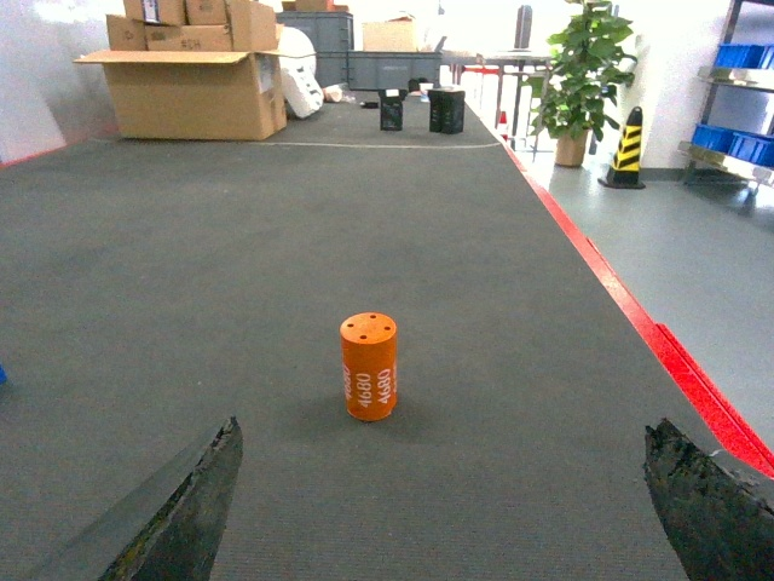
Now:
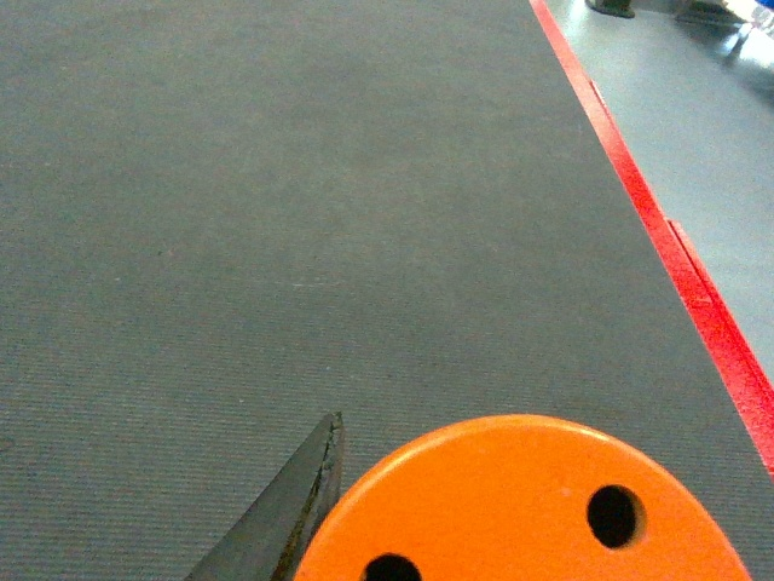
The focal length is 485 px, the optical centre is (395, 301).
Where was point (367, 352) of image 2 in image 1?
[436, 415]
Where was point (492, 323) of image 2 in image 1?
[522, 395]
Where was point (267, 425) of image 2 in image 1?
[376, 457]
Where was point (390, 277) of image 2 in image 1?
[447, 372]
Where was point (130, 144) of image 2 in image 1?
[267, 309]
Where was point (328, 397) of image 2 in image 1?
[413, 441]
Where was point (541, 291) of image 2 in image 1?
[557, 374]
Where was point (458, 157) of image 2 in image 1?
[489, 297]
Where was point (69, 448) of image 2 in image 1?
[257, 472]
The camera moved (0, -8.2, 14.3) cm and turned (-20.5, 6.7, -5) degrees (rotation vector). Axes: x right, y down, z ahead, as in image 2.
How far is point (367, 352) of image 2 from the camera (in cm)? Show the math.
Match in image 1: (436, 415)
Lens distortion: small
With the camera's turn undone = (436, 415) rotated by (20.5, -6.7, 5) degrees = (376, 240)
Disparity in y = 240 - 352 = -112 px
Pixels from centre = 240 - 301 = -61 px
Depth = (focal length * move down - pixels from centre * move ahead) / disparity = (485 * (-8.2) - (-61) * 14.3) / (-112) = (-3977 - (-872.3)) / (-112) = -3104.7 / (-112) = 27.7 cm
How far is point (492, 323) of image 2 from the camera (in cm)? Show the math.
Match in image 1: (522, 395)
Lens distortion: small
With the camera's turn undone = (522, 395) rotated by (20.5, -6.7, 5) degrees = (461, 227)
Disparity in y = 227 - 323 = -96 px
Pixels from centre = 227 - 301 = -74 px
Depth = (focal length * move down - pixels from centre * move ahead) / disparity = (485 * (-8.2) - (-74) * 14.3) / (-96) = (-3977 - (-1058.2)) / (-96) = -2918.8 / (-96) = 30.4 cm
